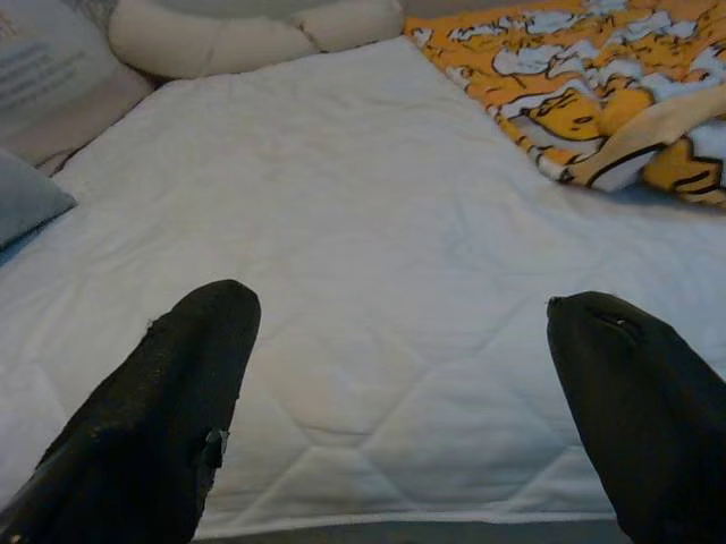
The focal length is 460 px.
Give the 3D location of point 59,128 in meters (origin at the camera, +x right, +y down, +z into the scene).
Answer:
(-0.562, -0.263, 0.825)

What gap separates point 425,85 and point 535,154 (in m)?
0.363

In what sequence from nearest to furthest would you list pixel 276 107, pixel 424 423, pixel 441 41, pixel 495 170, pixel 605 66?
1. pixel 424 423
2. pixel 495 170
3. pixel 605 66
4. pixel 276 107
5. pixel 441 41

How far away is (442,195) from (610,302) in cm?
44.9

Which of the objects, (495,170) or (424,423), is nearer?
(424,423)

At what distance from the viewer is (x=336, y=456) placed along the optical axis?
1.097 ft

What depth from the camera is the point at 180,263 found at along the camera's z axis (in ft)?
1.612

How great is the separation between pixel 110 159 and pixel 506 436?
787 millimetres

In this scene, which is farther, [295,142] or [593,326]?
[295,142]

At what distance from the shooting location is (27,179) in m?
0.603

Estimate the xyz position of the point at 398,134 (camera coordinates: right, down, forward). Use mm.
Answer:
(44, -207, 686)

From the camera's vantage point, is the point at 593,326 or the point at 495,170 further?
the point at 495,170

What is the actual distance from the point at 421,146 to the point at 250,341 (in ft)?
1.895

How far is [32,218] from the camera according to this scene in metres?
0.592

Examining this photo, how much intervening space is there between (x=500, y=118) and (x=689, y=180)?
11.70 inches

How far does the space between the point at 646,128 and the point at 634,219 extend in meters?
0.082

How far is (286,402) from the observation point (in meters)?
0.349

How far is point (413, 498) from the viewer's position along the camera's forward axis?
335 mm

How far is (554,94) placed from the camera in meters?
0.665

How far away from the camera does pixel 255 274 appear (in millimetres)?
456

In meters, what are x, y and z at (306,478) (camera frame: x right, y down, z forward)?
(-0.045, 0.151, 0.334)

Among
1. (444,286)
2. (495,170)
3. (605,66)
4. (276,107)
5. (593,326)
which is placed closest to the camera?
(593,326)

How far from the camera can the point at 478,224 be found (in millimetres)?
467
